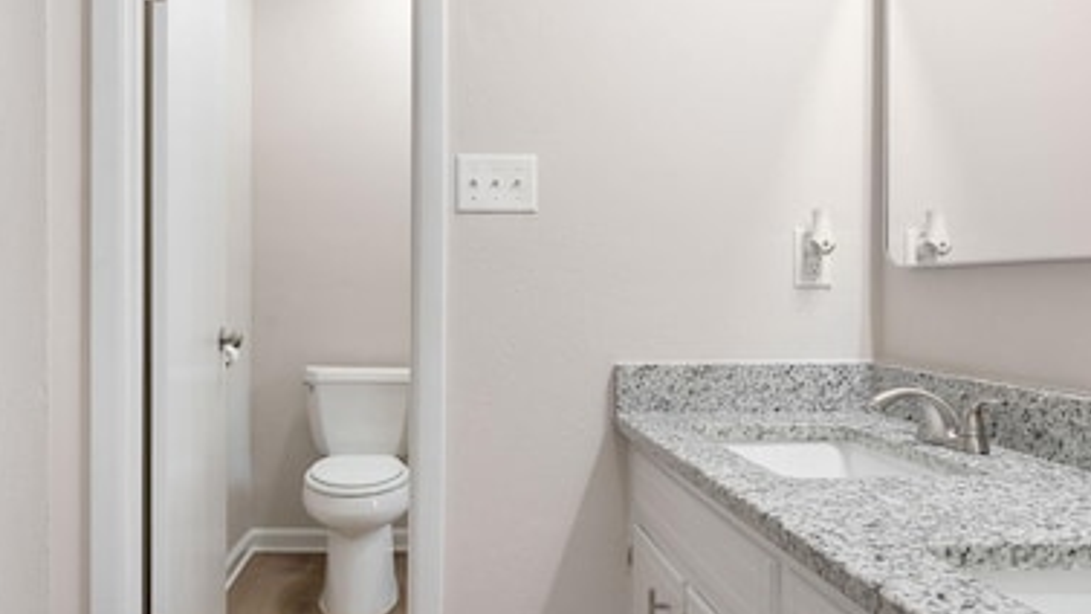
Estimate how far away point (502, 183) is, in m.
1.756
